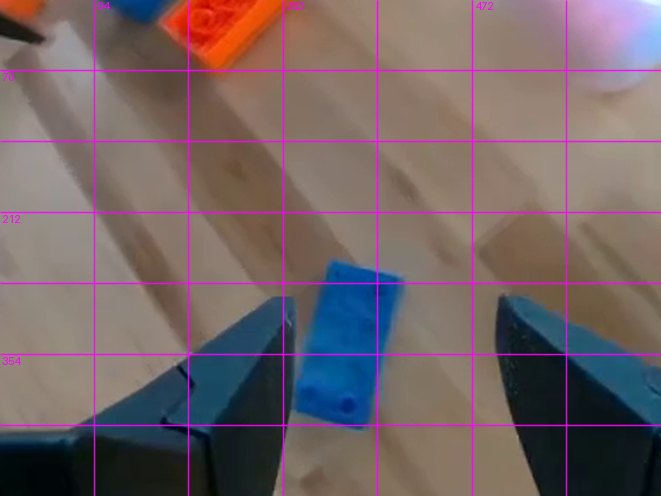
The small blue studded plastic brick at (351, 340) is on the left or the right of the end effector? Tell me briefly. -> That's left.
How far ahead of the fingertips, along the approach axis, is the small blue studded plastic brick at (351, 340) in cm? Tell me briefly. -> Roughly 10.4 cm.
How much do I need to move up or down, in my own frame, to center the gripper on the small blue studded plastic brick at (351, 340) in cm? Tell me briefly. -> You need 7.2 cm down.
